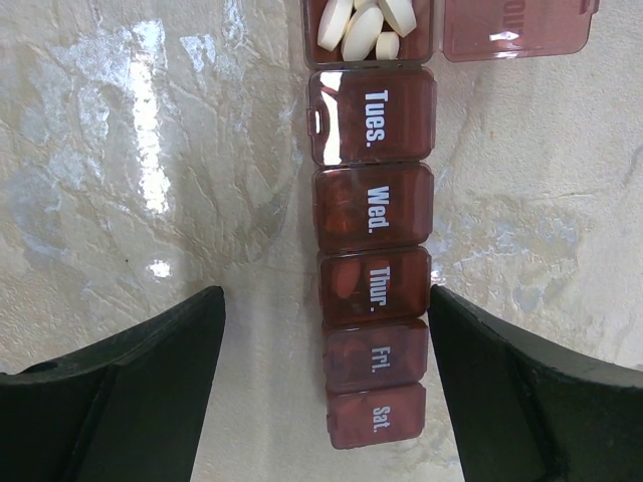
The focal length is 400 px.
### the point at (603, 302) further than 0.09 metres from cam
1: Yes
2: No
1

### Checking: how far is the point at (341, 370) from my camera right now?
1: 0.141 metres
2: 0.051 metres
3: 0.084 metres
1

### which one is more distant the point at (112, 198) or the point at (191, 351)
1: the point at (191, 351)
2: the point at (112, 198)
2

